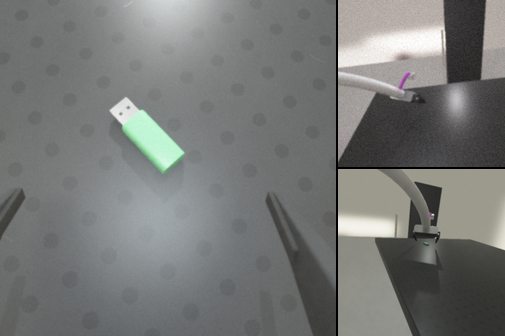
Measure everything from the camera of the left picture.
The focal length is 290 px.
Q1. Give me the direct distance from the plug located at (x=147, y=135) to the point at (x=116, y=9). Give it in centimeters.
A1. 8.8 cm

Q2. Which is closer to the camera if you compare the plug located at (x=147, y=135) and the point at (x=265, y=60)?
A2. The plug located at (x=147, y=135)

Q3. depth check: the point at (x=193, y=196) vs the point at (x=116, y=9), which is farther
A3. The point at (x=116, y=9)

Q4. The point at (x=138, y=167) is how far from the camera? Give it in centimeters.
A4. 15.6 cm

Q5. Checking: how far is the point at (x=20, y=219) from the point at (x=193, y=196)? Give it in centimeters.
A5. 8.9 cm

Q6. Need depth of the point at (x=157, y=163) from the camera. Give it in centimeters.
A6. 14.7 cm

